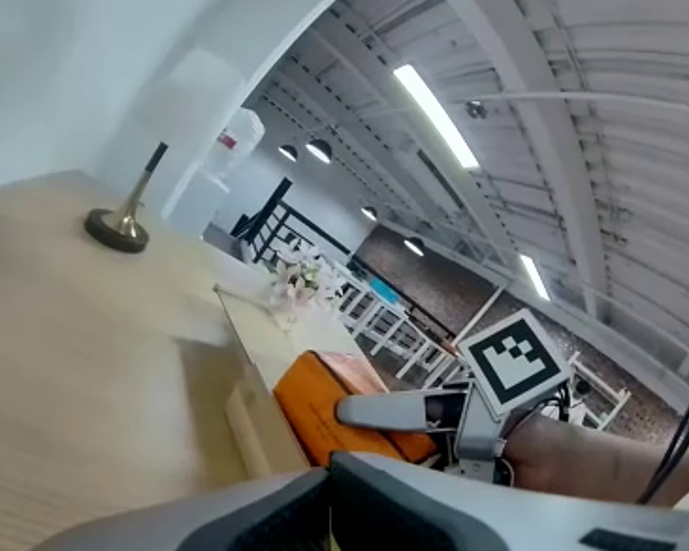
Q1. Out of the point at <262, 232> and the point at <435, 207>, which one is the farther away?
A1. The point at <435, 207>

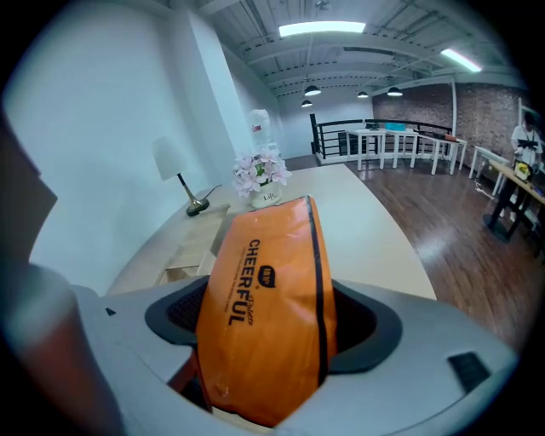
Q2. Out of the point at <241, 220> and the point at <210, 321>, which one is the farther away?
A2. The point at <241, 220>

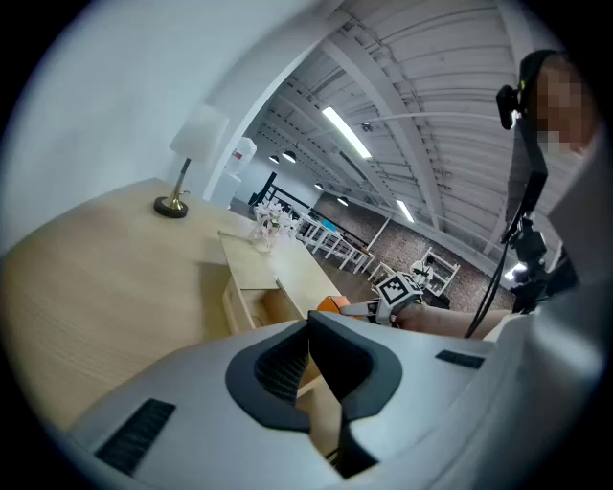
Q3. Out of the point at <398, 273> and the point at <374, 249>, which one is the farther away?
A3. The point at <374, 249>

